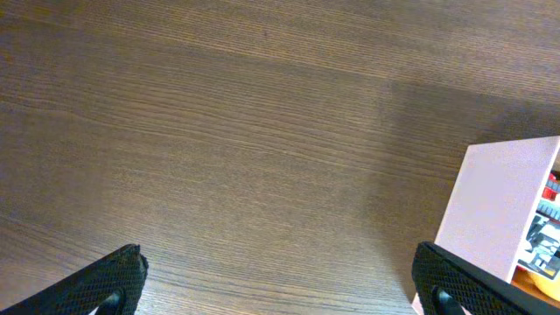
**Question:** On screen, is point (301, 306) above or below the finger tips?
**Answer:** below

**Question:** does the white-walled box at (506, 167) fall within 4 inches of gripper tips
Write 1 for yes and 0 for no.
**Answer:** 0

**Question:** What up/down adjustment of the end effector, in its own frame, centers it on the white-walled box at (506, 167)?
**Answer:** 1.7 inches down

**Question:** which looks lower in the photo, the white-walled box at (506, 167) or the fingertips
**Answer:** the fingertips

